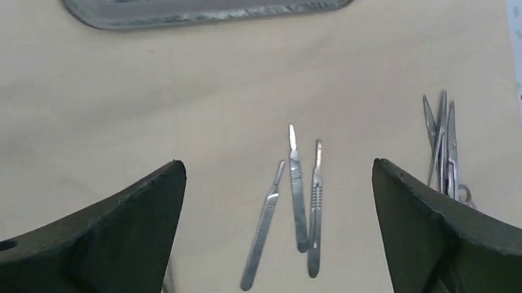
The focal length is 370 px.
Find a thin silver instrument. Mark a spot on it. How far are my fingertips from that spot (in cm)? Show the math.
Where the fingertips would meet: at (279, 165), depth: about 14.8 cm
Thin silver instrument: at (259, 241), depth: about 33.8 cm
Forward = object depth - fingertip depth = 33.8 - 14.8 = 19.0 cm
Right of the fingertips: about -2.9 cm
Down from the fingertips: about 10.1 cm
Distance = sqrt(forward^2 + right^2 + down^2) = sqrt(19.0^2 + (-2.9)^2 + 10.1^2) = 21.7 cm
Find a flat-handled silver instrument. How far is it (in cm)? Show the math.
Location: (295, 160)
Edge pixels: (291, 124), (303, 252)
Size in the image = sqrt((303 - 291)^2 + (252 - 124)^2) = 129 px
Actual size: about 12.4 cm
Distance from the camera = focal length * actual size / size in the image = 370 * 12.4 / 129 = 35.6 cm
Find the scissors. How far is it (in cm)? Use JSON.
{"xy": [443, 138], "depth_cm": 38.5}
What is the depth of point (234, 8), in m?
0.311
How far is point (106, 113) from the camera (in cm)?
29.0
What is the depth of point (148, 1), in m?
0.290
